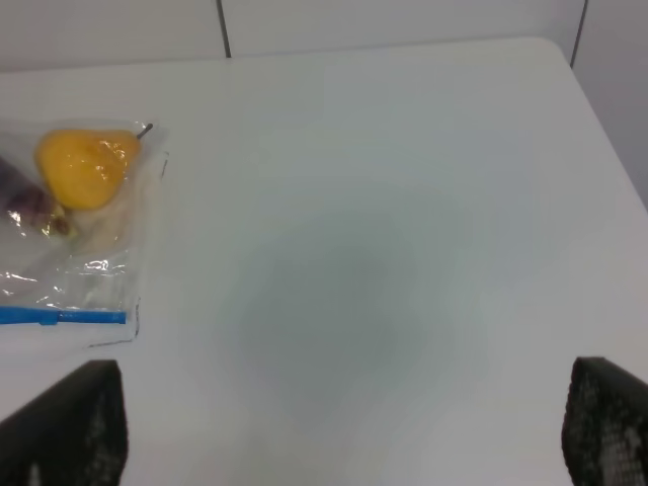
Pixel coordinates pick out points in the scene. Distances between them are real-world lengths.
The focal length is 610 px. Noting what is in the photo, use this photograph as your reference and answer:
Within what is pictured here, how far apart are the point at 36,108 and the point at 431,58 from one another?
43.6 centimetres

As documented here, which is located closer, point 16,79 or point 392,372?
point 392,372

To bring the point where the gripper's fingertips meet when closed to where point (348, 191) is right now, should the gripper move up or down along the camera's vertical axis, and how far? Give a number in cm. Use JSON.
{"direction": "up", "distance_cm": 7.8}

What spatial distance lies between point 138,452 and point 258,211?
22.9cm

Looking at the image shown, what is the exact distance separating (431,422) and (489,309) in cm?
10.6

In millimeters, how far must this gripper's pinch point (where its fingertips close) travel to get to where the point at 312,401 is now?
319

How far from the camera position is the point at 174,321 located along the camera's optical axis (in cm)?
47.6

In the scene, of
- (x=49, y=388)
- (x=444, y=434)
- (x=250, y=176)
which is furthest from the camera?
(x=250, y=176)

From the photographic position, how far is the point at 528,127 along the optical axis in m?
0.619

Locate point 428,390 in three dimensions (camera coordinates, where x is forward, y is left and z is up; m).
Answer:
(0.431, -0.071, -0.102)

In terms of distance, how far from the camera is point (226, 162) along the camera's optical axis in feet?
1.961

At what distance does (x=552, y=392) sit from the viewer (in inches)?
16.83

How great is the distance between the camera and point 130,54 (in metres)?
0.721

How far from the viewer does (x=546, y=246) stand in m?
0.514

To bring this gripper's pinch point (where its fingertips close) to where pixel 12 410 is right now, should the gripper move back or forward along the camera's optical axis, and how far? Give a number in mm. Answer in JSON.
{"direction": "back", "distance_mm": 28}

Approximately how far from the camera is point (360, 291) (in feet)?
1.606

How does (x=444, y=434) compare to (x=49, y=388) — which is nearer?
(x=49, y=388)

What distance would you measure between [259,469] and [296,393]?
0.057 m

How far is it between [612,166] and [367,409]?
338 mm

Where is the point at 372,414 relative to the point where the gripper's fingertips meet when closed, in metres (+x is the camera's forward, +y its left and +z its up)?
(0.301, -0.029, -0.086)

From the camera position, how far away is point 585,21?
69.6 cm

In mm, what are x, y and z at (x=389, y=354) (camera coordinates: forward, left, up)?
(451, -46, -81)

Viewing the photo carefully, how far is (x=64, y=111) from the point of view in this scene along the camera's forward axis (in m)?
0.659

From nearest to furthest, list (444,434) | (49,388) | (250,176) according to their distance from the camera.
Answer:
1. (49,388)
2. (444,434)
3. (250,176)

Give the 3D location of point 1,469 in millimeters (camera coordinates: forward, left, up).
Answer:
(82, 43, -30)

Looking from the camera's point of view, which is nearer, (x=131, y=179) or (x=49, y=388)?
(x=49, y=388)

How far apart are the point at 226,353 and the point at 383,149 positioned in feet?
0.862
